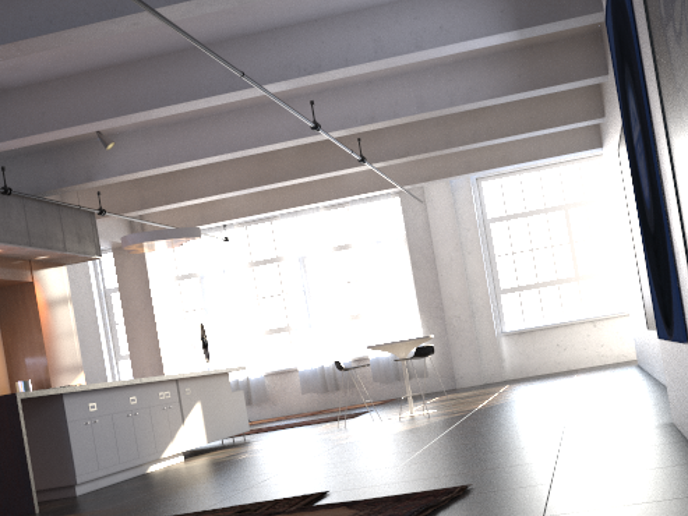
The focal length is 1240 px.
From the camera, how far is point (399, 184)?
19.1 meters

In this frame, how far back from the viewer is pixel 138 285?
20.9 metres

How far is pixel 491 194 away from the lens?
75.4 ft

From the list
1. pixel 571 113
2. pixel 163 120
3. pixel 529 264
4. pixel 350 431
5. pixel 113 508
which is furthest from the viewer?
pixel 529 264

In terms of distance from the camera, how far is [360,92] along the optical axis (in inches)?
574

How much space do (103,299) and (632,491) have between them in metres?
19.7

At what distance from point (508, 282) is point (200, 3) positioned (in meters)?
14.6

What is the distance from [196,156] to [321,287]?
8.58 metres

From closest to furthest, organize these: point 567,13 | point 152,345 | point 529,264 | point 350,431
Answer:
point 567,13 → point 350,431 → point 152,345 → point 529,264

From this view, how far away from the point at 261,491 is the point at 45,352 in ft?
26.0

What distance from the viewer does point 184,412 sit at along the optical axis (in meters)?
13.8

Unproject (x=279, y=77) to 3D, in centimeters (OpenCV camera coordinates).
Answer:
(-60, -168, 1174)

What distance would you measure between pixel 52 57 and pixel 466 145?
7.23 meters

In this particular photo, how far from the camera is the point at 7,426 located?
31.5ft

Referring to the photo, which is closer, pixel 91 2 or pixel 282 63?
pixel 91 2

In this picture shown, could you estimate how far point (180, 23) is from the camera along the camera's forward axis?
36.4ft

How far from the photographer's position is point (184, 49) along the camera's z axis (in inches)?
470

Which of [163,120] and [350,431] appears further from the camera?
[163,120]

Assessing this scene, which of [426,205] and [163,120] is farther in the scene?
[426,205]

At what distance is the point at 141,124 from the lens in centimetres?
1483

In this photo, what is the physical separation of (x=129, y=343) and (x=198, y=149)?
22.5 ft

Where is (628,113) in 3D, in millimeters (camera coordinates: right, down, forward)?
(1698, -856, 7501)

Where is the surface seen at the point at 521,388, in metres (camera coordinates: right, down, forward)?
(2.59, 1.91, 18.00)
